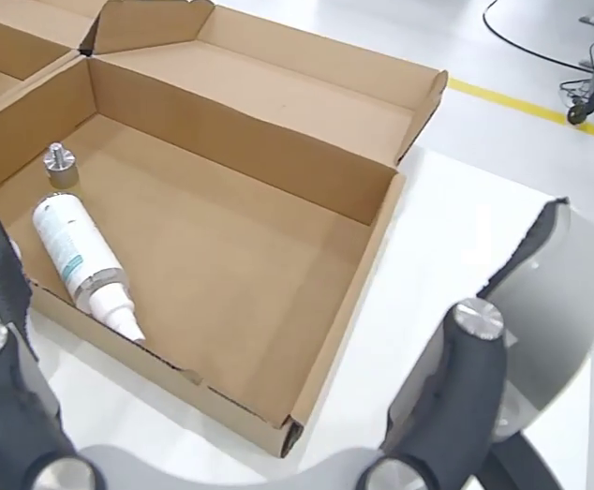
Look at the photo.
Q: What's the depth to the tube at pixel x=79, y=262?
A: 30.1 centimetres
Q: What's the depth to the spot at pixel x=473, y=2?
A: 215.0 centimetres
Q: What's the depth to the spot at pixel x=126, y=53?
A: 43.3 centimetres
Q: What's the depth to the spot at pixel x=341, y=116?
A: 44.7 centimetres
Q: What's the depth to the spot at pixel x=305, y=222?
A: 40.3 centimetres
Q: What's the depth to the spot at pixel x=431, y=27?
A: 191.5 centimetres
